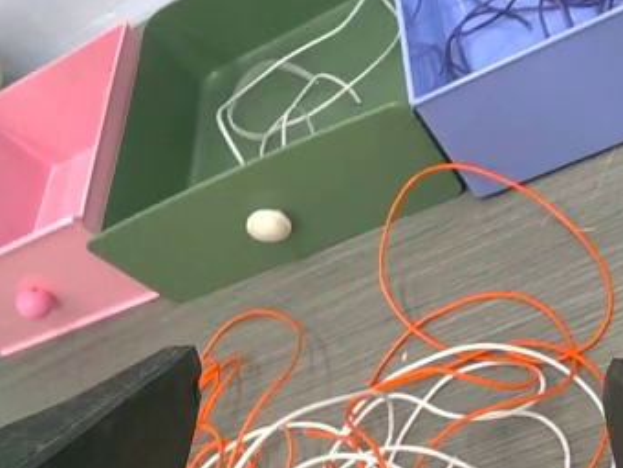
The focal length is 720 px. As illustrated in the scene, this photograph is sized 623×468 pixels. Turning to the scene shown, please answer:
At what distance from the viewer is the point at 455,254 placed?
1.076 feet

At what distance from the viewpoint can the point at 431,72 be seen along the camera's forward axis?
328 millimetres

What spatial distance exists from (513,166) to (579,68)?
0.057 m

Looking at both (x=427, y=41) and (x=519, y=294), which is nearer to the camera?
(x=519, y=294)

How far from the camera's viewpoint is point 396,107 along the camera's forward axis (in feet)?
0.989

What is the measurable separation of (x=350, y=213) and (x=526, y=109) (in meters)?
0.104

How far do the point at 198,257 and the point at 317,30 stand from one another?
19.0 centimetres

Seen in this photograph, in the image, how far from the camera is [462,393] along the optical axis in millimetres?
286

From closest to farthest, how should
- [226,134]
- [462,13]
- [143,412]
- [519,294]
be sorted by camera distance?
[143,412] → [519,294] → [462,13] → [226,134]

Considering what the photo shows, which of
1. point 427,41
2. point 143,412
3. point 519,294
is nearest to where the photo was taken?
point 143,412

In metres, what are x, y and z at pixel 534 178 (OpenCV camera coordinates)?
(0.103, -0.026, 0.325)

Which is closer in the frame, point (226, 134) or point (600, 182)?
point (600, 182)

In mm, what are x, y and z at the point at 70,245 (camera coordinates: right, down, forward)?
(-125, 7, 396)

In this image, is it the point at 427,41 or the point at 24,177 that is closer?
the point at 427,41

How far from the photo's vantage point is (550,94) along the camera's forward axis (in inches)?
11.10

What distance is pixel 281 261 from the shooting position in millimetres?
387

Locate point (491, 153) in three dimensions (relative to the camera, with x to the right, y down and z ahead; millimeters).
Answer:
(79, -35, 309)

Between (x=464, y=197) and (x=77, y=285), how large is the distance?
0.748ft

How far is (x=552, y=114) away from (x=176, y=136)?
26.5cm

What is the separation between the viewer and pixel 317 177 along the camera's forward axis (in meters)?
0.336

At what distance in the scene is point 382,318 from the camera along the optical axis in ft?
1.089

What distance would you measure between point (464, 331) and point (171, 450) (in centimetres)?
19.0

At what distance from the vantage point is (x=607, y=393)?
0.458 feet
